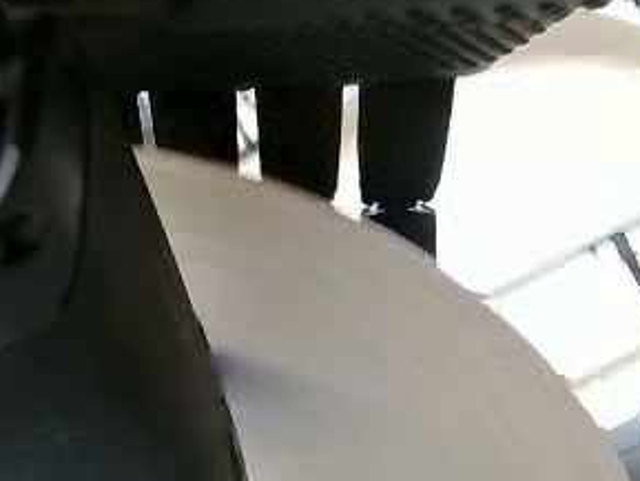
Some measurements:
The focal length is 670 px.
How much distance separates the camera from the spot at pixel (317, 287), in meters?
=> 0.101
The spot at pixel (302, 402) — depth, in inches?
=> 4.6
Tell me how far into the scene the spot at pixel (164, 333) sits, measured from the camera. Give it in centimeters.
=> 6.5
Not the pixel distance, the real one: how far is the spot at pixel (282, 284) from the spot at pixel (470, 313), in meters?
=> 0.028
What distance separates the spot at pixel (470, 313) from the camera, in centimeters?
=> 9.8
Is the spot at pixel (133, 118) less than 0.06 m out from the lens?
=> No
